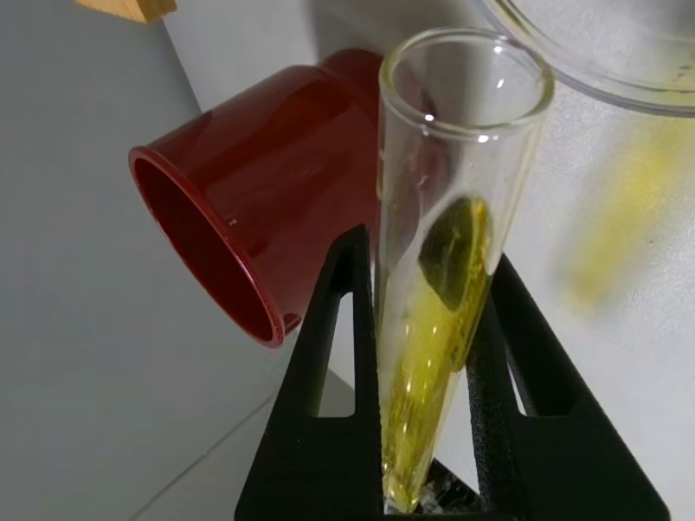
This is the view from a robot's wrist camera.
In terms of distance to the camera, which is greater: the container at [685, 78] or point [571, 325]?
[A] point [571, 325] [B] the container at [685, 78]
[A] point [571, 325]
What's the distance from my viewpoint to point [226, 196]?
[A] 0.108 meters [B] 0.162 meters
[B] 0.162 meters
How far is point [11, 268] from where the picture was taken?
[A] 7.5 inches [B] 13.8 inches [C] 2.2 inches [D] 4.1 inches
[B] 13.8 inches
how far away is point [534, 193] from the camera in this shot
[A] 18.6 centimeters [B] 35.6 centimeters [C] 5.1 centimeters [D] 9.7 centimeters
[A] 18.6 centimeters
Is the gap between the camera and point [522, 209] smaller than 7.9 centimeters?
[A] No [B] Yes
[A] No
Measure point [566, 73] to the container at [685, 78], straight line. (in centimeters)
1.9 centimeters.
